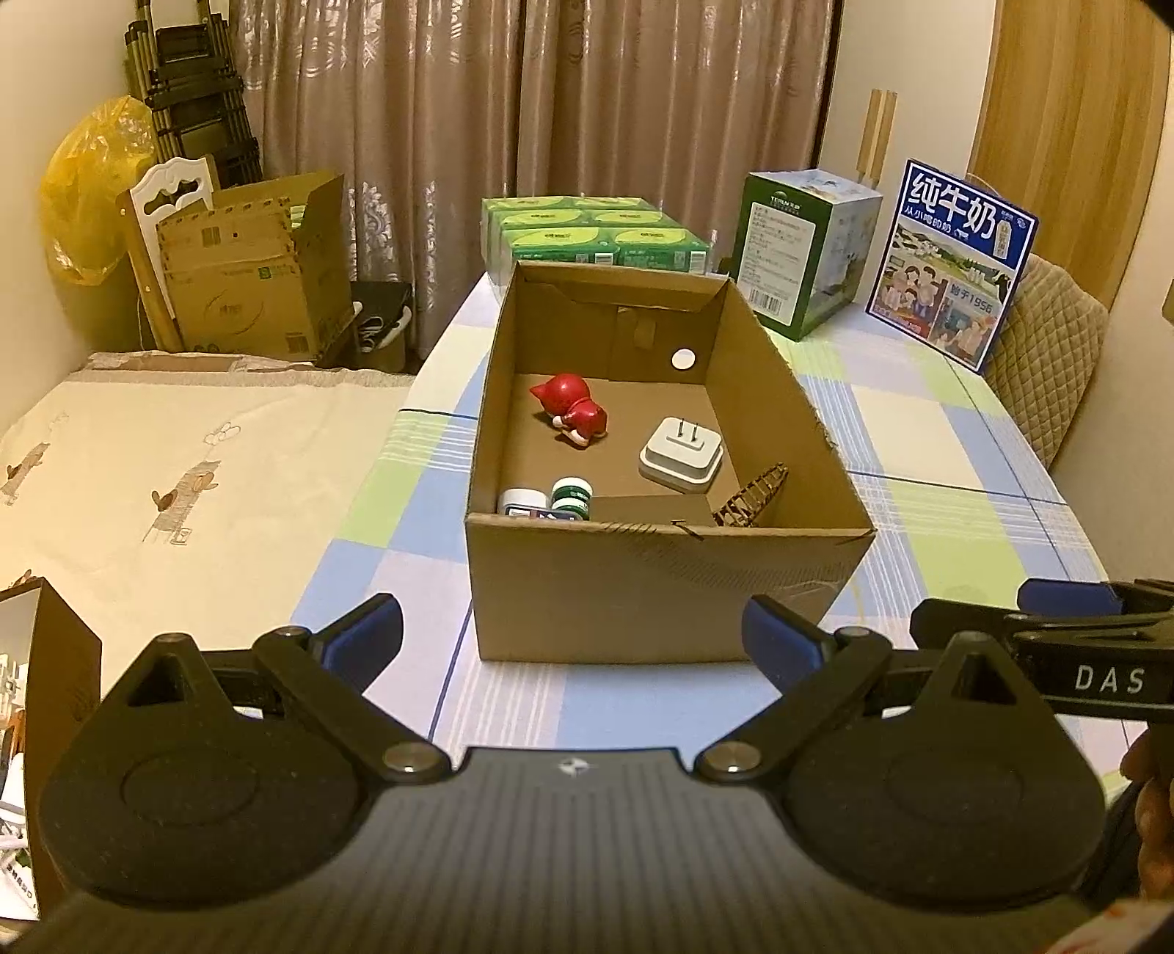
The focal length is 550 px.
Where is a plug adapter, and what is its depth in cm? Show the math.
Pixel: (681, 453)
Edge pixels: (647, 442), (718, 470)
Apparent size = √((718 − 647)² + (470 − 442)²) = 76 px
Actual size ≈ 6.6 cm
Distance from the camera = focal length × actual size / apparent size = 550 × 6.6 / 76 = 47.8 cm
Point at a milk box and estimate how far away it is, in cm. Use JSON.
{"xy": [954, 265], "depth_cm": 64.8}
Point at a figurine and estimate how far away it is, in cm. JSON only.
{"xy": [571, 412], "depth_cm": 48.4}
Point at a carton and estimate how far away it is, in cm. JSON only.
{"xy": [804, 250], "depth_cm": 61.6}
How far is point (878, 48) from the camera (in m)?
0.847
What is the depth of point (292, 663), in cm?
7.8
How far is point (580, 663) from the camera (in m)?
0.327
